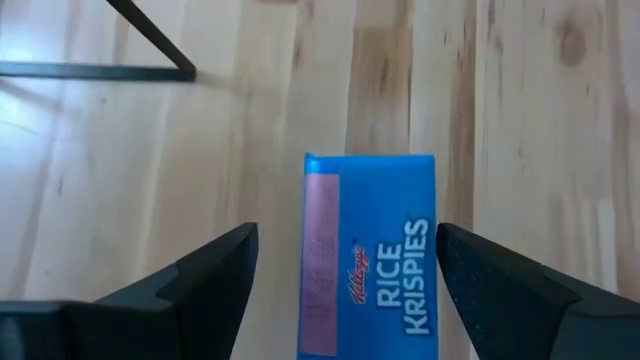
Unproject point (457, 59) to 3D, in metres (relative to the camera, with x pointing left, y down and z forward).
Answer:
(-0.097, -0.089, 0.232)

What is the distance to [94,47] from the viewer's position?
257 mm

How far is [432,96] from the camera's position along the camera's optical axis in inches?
9.03

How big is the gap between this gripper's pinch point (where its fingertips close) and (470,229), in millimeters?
137

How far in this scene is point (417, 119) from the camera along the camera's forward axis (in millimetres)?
228

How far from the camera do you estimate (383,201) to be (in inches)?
3.99

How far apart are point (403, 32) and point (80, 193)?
26.9cm

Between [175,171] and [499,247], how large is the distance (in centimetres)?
21.7

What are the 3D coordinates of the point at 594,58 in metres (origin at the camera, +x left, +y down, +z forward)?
(-0.190, -0.087, 0.224)

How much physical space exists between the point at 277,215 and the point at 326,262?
0.425ft

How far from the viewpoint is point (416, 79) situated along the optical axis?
0.232m

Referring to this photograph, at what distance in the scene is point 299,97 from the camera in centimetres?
23.7

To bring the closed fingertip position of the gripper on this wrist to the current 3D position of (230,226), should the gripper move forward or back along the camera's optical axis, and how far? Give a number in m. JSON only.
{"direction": "forward", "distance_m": 0.118}

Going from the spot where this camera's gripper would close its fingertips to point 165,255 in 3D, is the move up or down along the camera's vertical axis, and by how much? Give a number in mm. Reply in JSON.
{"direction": "down", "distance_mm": 32}

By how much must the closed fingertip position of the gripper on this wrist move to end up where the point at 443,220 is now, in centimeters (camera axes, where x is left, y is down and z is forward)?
(-7.1, 0.6, 10.7)

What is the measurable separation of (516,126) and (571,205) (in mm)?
63

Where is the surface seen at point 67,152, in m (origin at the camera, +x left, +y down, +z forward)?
(0.195, -0.023, 0.245)

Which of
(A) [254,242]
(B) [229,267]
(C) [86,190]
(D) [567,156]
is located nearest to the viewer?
(B) [229,267]

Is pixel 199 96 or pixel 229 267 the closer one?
pixel 229 267

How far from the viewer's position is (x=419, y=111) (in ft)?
0.750

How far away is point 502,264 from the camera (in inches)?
2.98

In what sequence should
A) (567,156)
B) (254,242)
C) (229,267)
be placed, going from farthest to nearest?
(567,156), (254,242), (229,267)

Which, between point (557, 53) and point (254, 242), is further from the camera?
point (557, 53)

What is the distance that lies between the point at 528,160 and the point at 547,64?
72mm

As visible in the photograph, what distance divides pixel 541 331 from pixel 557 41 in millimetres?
243

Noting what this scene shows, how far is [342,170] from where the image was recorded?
0.103 meters
